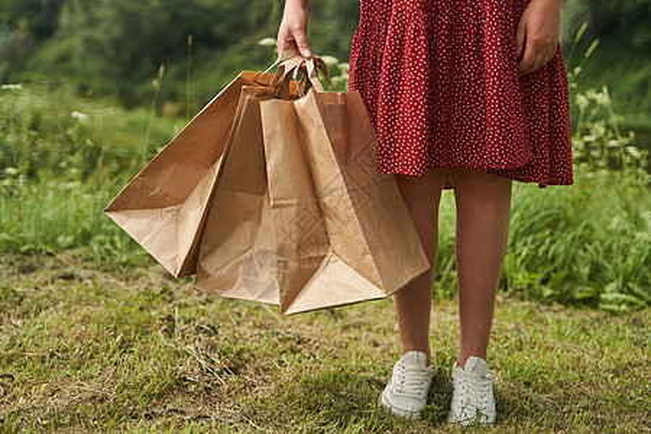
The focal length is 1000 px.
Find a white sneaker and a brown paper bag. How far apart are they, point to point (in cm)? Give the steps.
White sneaker: pixel (408, 385), depth ≈ 199.6 cm
Brown paper bag: pixel (305, 207), depth ≈ 179.2 cm
Gap across the image ≈ 40.5 cm
Depth gap = 199.6 − 179.2 = 20.4 cm
Straight-line distance = √(gap across the image² + depth gap²) = √(40.5² + 20.4²) = 45.3 cm
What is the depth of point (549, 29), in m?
1.81
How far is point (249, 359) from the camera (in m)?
2.22
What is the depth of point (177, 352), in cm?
218.7
